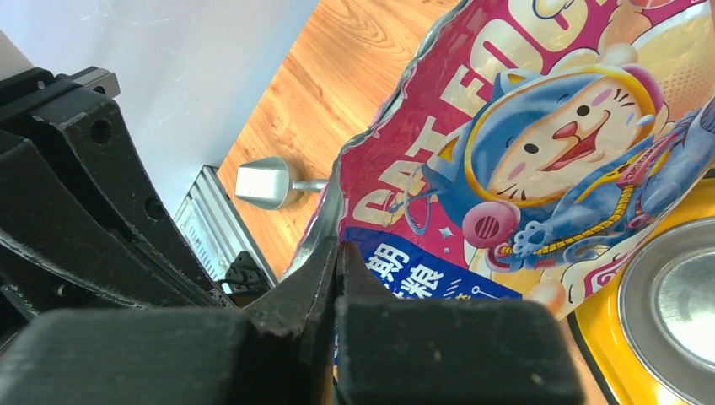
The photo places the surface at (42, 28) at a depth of 43.1 centimetres.
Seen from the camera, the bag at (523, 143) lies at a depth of 16.4 centimetres.
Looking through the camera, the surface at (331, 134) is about 52.8 centimetres away.
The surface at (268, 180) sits 55.7 centimetres from the camera.
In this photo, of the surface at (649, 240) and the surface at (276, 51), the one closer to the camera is the surface at (649, 240).
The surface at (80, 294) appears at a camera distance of 13.0 centimetres.
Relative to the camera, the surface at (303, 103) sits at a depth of 56.9 centimetres.
